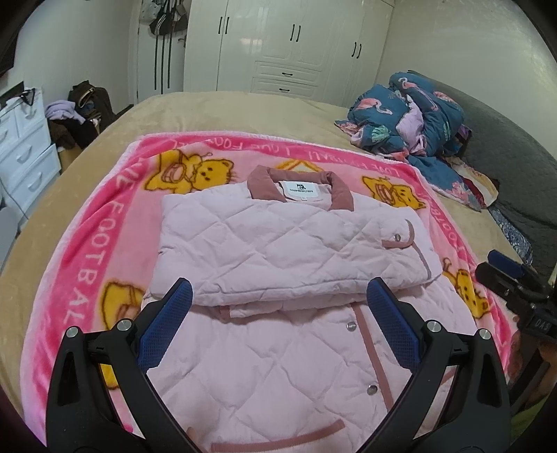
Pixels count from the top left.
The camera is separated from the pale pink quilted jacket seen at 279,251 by 281 millimeters.
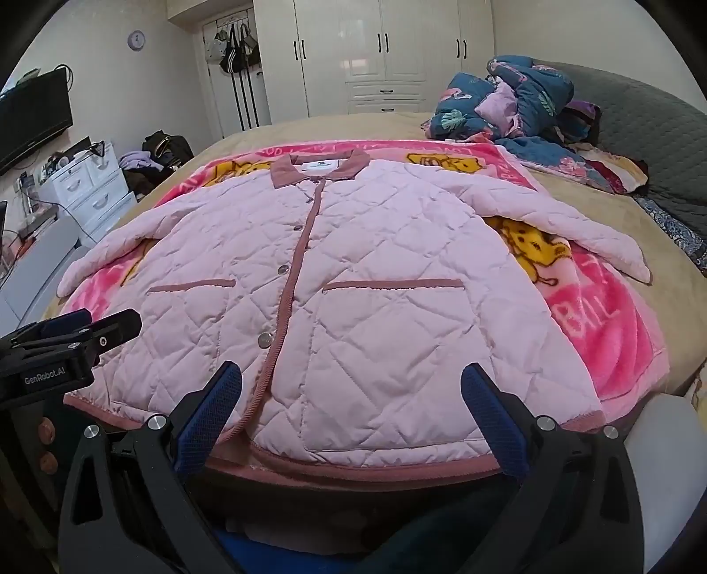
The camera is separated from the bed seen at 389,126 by 1161 millimeters.
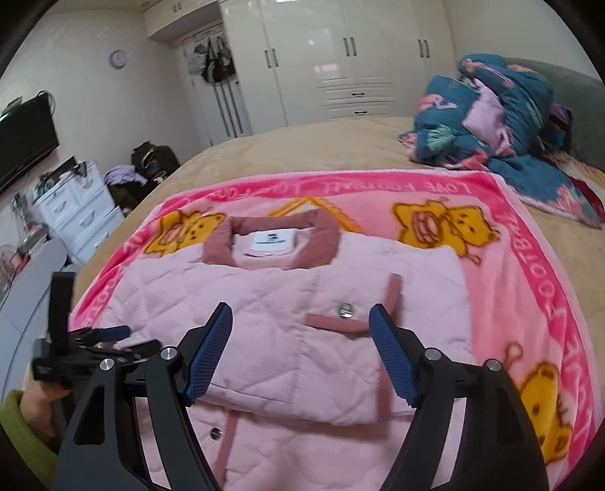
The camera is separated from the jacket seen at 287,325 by 217 millimeters.
